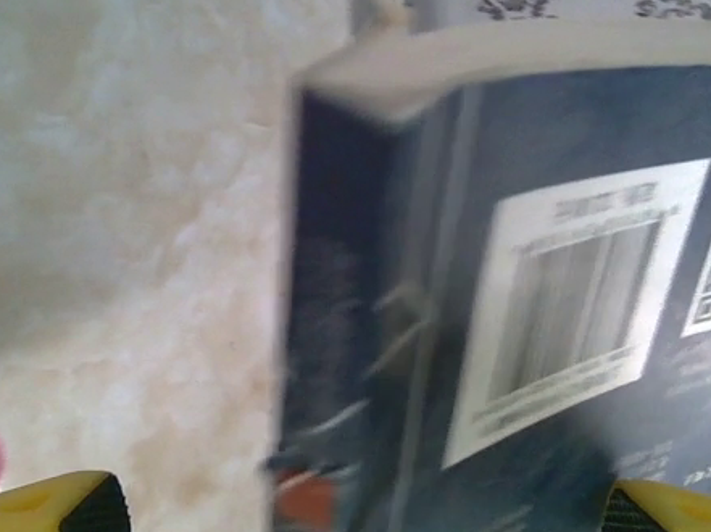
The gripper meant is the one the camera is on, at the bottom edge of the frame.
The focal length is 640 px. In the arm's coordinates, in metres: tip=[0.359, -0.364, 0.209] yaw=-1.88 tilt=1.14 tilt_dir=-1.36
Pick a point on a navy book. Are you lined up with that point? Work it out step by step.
Navy book: pixel (579, 368)
Where the gripper would land, going straight down: (363, 507)
Offset right in the image ~ -0.009 m, ignoring height (the point only appears right of the landing spot because of the viewpoint)
Offset up in the image ~ 0.024 m
Image right, in the arm's axes = (cos(yaw), sin(yaw)) = (cos(-1.88), sin(-1.88)) = (-0.304, -0.953)
Image up, in the arm's axes = (-sin(yaw), cos(yaw)) = (0.953, -0.304)
Move = offset right * image right + offset up * image up = -0.009 * (-0.304, -0.953) + 0.024 * (0.953, -0.304) = (0.026, 0.001) m
Goal = tip + move = (0.359, -0.364) + (0.026, 0.001) = (0.385, -0.363) m
Distance to move = sqrt(0.026**2 + 0.001**2) = 0.026 m
Lined up (within 0.02 m)? 0.026 >= 0.02, so no
